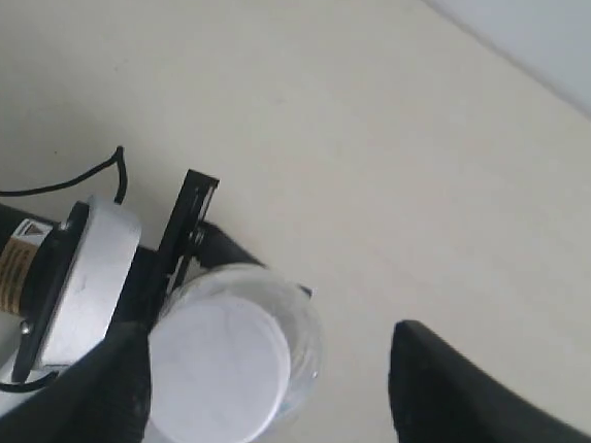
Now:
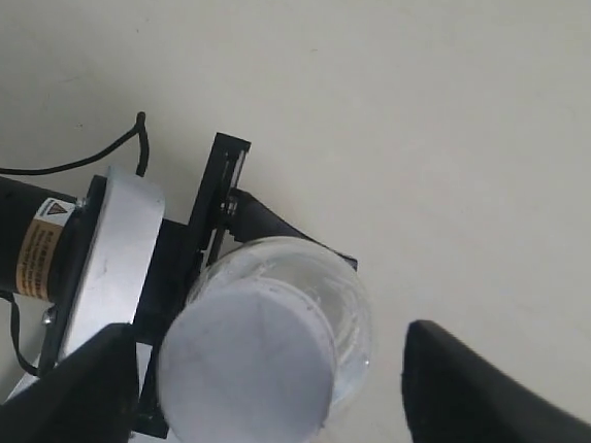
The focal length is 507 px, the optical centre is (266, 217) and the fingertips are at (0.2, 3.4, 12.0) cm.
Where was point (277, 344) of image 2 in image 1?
[243, 349]
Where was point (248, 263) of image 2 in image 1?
[215, 286]
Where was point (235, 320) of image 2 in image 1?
[208, 328]
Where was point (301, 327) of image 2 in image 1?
[264, 337]
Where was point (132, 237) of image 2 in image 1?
[110, 259]
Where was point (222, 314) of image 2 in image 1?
[197, 322]
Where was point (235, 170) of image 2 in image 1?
[203, 204]
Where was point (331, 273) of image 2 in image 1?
[288, 299]
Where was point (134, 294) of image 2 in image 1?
[108, 310]
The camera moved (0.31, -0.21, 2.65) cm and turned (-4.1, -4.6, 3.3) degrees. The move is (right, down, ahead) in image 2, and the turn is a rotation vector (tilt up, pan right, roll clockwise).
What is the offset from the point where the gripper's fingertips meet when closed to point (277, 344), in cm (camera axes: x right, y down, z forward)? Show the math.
In image 1: (243, 349)
Lens distortion: small
Without the rotation = (243, 349) rotated by (4.1, 4.6, -3.3) degrees = (290, 311)
Disparity in y = 311 - 344 = -33 px
Pixels from centre = 311 - 217 = 94 px
Depth = (focal length · move down - pixels from centre · move ahead) / disparity = (507 · (-0.21) - 94 · 2.65) / (-33) = (-106.47 - 249.1) / (-33) = -355.57 / (-33) = 10.8 cm
Right of the camera = (x - centre x) · depth / focal length = (277 - 266) · 10.8 / 507 = 0.2 cm
Down from the camera = (y - centre y) · depth / focal length = (344 - 217) · 10.8 / 507 = 2.7 cm
From the fingertips = (right, down, depth) - fingertips = (0.2, 2.7, 10.8) - (0.2, 3.4, 12.0) = (0.0, -0.7, -1.2) cm
Would the fingertips close on that exact spot? maybe
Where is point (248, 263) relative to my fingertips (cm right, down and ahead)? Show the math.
In image 1: (215, 286)
Lens distortion: small
Without the rotation = (215, 286) rotated by (4.1, 4.6, -3.3) degrees = (259, 251)
Disparity in y = 251 - 263 = -12 px
Pixels from centre = 251 - 217 = 34 px
Depth = (focal length · move down - pixels from centre · move ahead) / disparity = (507 · (-0.21) - 34 · 2.65) / (-12) = (-106.47 - 90.1) / (-12) = -196.57 / (-12) = 16.4 cm
Right of the camera = (x - centre x) · depth / focal length = (248 - 266) · 16.4 / 507 = -0.6 cm
Down from the camera = (y - centre y) · depth / focal length = (263 - 217) · 16.4 / 507 = 1.5 cm
From the fingertips = (right, down, depth) - fingertips = (-0.6, 1.5, 16.4) - (0.2, 3.4, 12.0) = (-0.8, -1.9, 4.4) cm
Would the fingertips close on that exact spot? no
